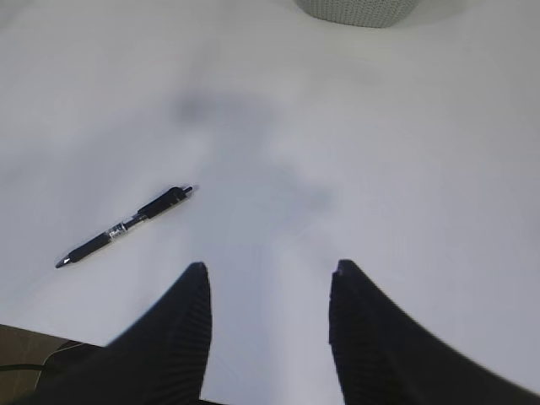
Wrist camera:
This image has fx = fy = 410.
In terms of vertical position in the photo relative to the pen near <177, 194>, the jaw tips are further down.
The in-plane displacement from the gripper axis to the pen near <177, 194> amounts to 9 cm left and 10 cm down.
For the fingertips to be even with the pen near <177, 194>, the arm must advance 28 cm.
